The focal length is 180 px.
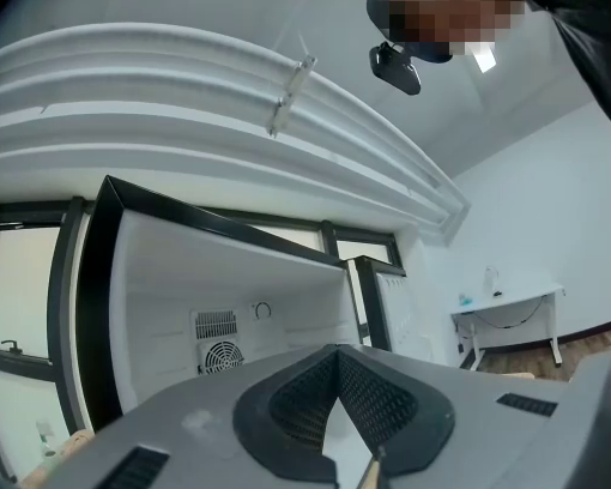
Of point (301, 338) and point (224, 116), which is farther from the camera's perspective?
point (224, 116)

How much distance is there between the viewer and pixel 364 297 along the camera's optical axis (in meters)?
0.358

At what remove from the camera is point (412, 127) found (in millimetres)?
1948

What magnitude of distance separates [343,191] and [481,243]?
1993 mm

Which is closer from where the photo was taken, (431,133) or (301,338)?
(301,338)

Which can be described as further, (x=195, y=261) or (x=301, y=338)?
(x=301, y=338)

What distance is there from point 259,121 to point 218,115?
19.1cm

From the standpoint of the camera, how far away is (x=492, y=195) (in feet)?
5.075

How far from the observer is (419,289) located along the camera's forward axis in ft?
4.970

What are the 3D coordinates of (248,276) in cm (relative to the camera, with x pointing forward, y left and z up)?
(26.4, 8.5, -4.6)

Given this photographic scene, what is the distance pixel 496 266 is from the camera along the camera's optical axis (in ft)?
4.796

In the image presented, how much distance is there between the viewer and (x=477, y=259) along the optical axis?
1680 mm

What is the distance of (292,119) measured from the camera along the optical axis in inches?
31.38

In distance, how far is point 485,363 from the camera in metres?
1.191

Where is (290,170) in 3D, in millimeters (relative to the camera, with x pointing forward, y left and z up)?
(1099, 99, 459)

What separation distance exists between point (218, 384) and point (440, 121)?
10.117 ft

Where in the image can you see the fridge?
(210, 312)

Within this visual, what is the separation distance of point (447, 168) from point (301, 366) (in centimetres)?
311.2
